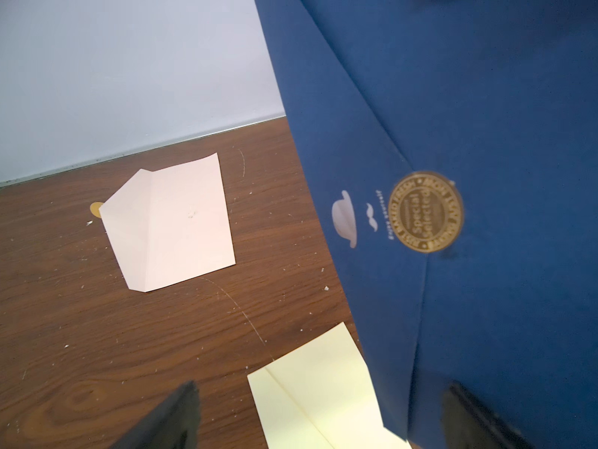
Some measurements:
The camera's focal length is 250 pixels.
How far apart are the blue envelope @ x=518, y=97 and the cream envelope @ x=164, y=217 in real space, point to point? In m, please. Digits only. 0.413
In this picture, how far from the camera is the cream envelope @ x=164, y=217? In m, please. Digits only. 0.368
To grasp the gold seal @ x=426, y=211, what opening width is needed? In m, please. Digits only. 0.021
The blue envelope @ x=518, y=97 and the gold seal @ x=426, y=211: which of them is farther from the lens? gold seal
